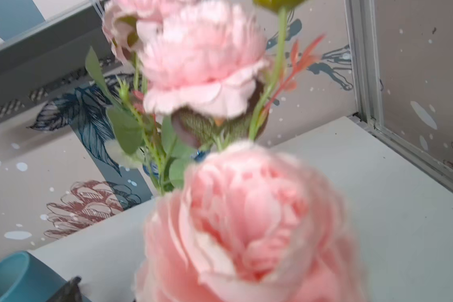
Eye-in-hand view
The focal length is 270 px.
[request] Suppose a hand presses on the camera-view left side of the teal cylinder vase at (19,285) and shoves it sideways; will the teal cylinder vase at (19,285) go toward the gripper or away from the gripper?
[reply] Toward the gripper
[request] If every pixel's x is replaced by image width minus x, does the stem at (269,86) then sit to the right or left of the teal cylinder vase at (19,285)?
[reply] Left
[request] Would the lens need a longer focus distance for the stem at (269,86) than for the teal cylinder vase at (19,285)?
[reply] No
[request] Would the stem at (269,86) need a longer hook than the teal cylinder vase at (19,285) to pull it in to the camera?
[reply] No
